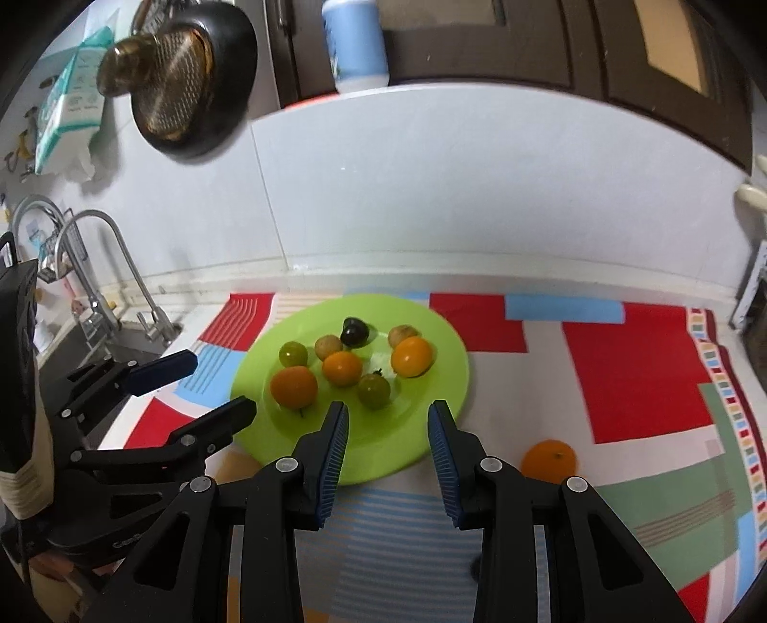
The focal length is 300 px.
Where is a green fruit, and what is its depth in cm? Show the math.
Location: (374, 390)
Endpoints: (368, 374), (379, 408)
Size in the image = √((379 - 368)² + (408 - 374)²) = 36 px
Actual size ≈ 2.9 cm
Depth = focal length × actual size / size in the image = 300 × 2.9 / 36 = 24.2 cm
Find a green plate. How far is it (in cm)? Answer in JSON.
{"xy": [389, 438], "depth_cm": 20.7}
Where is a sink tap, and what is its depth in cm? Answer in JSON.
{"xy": [163, 327], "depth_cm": 37.1}
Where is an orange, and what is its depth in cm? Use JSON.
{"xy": [552, 461], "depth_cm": 15.3}
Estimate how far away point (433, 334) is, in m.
0.279
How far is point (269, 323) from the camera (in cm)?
35.4
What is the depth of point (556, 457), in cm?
15.3
